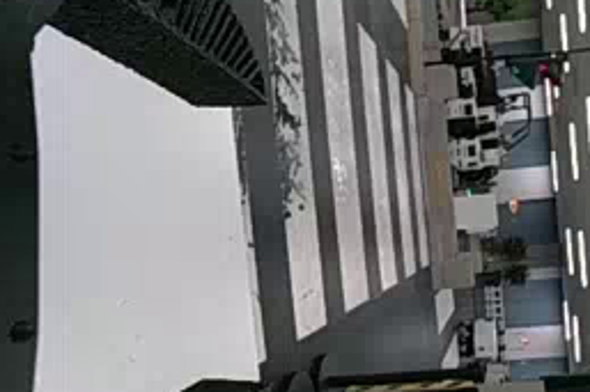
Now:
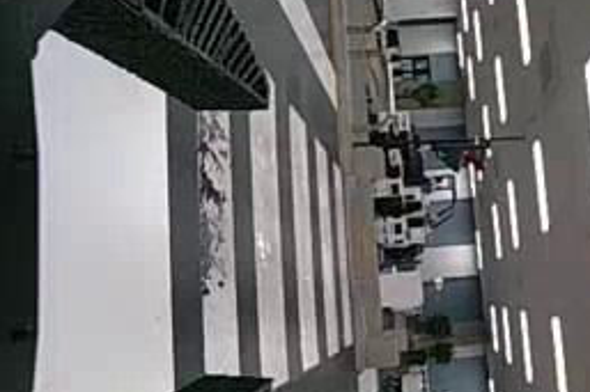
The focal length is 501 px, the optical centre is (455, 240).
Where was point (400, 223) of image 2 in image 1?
[474, 145]
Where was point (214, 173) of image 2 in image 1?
[288, 97]
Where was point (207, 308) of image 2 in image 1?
[290, 230]
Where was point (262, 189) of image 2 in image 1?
[336, 113]
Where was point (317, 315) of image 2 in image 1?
[394, 237]
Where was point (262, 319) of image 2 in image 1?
[342, 242]
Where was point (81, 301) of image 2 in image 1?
[153, 223]
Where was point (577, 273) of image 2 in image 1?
out of view
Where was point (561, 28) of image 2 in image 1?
out of view
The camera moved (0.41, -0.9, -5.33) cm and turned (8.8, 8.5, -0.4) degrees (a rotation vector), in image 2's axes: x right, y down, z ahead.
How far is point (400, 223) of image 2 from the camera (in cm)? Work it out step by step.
In image 1: (474, 145)
Lens distortion: small
Corrected for the turn = (474, 145) rotated by (-8.8, -8.5, 0.4) degrees = (400, 223)
Shift in x = 400 - 400 = 0 px, too small to triangulate
Depth by eye ≈ 941.2 cm
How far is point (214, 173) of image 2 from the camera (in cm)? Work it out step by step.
In image 1: (288, 97)
Lens distortion: small
Corrected for the turn = (288, 97) rotated by (-8.8, -8.5, 0.4) degrees = (208, 170)
Shift in x = 208 - 214 = -6 px, too small to triangulate
Depth by eye ≈ 261.4 cm
